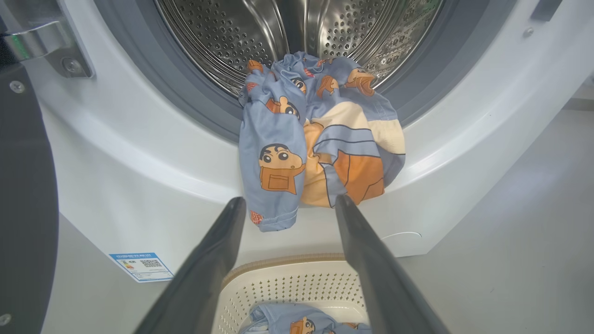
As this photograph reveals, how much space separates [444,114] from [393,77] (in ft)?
0.244

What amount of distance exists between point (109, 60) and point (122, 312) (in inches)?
16.97

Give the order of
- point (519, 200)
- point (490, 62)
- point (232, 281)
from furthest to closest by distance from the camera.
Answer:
point (519, 200) → point (232, 281) → point (490, 62)

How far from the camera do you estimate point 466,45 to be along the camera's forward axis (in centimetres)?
20.3

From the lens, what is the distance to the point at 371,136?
0.223 m

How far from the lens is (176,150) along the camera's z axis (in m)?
0.231

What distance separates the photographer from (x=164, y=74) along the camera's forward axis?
18.4 cm

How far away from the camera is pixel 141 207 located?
0.256 meters

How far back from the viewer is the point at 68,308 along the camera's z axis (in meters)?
0.367

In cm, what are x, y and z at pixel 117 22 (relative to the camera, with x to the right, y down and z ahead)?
(-12.5, -9.6, 15.2)

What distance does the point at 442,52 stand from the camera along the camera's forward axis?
0.226 m

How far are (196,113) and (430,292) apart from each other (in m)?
0.522

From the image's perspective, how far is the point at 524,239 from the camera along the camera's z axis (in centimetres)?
53.7

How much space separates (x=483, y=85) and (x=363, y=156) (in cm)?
14.5

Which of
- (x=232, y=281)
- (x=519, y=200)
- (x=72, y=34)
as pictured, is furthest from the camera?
(x=519, y=200)

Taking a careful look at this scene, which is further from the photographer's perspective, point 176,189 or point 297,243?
point 297,243

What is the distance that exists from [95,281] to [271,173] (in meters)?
0.450

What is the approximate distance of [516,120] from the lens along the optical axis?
237 millimetres

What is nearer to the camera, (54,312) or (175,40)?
(175,40)

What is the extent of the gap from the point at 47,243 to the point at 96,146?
0.084 metres

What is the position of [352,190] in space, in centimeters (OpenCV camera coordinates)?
(5.6, 3.1, 22.8)

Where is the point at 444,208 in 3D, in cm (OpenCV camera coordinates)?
(22.8, 7.4, 34.4)
